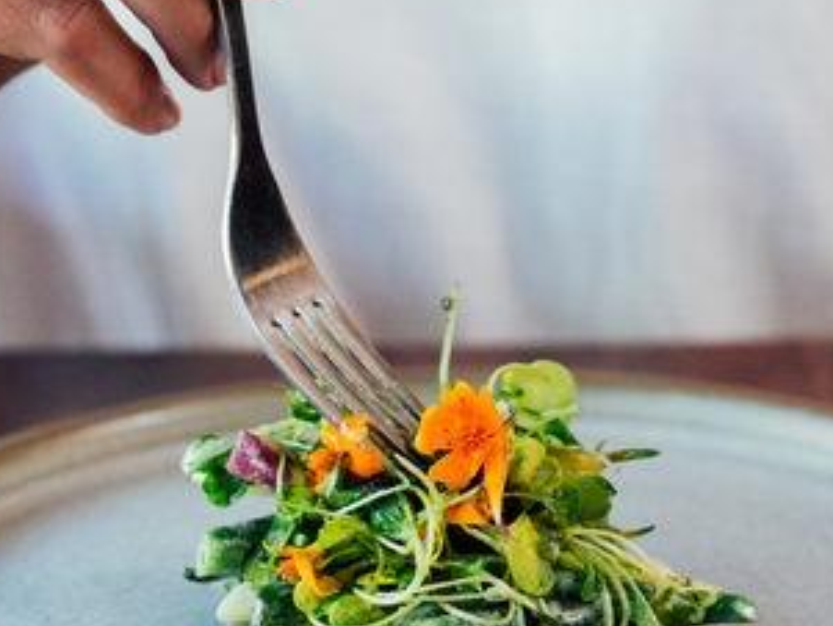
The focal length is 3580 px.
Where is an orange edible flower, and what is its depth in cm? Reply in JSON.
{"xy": [469, 450], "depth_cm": 54.6}
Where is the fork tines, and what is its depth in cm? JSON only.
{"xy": [341, 369], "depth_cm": 59.5}
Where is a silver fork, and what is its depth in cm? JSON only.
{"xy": [250, 178], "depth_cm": 62.5}
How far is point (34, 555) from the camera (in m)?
0.597
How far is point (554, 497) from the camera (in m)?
0.560
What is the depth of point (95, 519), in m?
0.617
